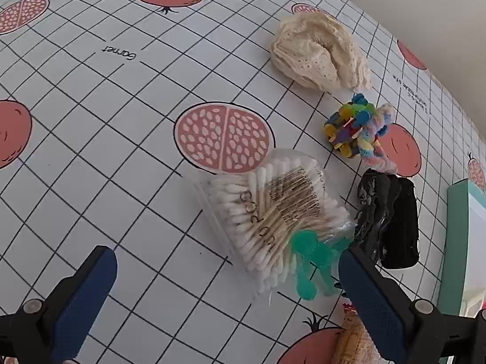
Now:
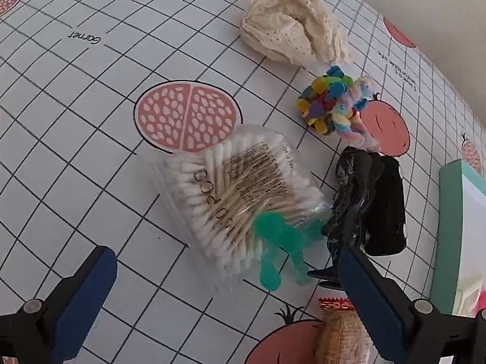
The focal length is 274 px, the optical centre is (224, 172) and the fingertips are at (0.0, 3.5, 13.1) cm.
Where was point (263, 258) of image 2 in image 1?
[298, 272]
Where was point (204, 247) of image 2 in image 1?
[247, 262]
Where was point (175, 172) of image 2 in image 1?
[220, 193]
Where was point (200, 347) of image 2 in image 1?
[236, 354]
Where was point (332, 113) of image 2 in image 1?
[357, 139]
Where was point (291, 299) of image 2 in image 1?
[317, 309]
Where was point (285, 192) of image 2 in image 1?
[318, 212]
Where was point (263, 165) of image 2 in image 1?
[300, 188]
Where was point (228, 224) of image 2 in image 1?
[270, 241]
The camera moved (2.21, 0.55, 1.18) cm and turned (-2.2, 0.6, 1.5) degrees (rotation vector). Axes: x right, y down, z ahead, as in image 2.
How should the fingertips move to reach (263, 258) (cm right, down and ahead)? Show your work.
Match in image 1: (298, 272)
Lens distortion: too large to triangulate
Depth ≈ 13.7 cm
Right of the camera ≈ 2.0 cm
Down from the camera ≈ 4.5 cm
From the fingertips = (right, down, depth) − fingertips = (2.0, 4.5, 13.7) − (0.0, 3.5, 13.1) = (2.0, 1.0, 0.6) cm
Between the fingers? maybe
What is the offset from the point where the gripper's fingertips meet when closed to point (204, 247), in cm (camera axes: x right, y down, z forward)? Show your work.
Match in image 1: (247, 262)
Lens distortion: small
With the camera's turn undone = (247, 262) rotated by (2.2, -0.6, -1.5) degrees = (246, 250)
Disparity in x = 246 − 204 = 42 px
Pixels from centre = 246 − 224 = 22 px
Depth = (focal length × move right − pixels from centre × move ahead) / disparity = (274 × 2.21 − 22 × 1.18) / 42 = (605.54 − 25.96) / 42 = 579.58 / 42 = 13.8 cm
Right of the camera = (x − centre x) × depth / focal length = (204 − 224) × 13.8 / 274 = -1.0 cm
Down from the camera = (y − centre y) × depth / focal length = (247 − 172) × 13.8 / 274 = 3.8 cm
From the fingertips = (right, down, depth) − fingertips = (-1.0, 3.8, 13.8) − (0.0, 3.5, 13.1) = (-1.0, 0.3, 0.7) cm
Between the fingers? maybe
